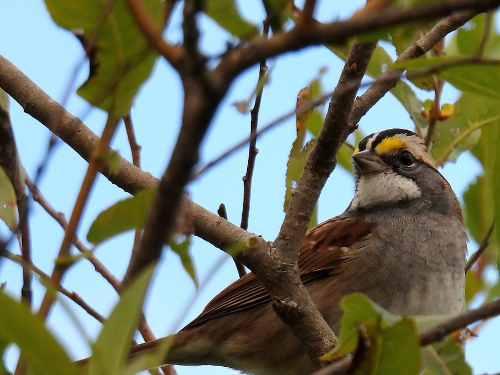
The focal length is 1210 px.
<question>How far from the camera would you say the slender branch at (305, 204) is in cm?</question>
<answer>45.3</answer>
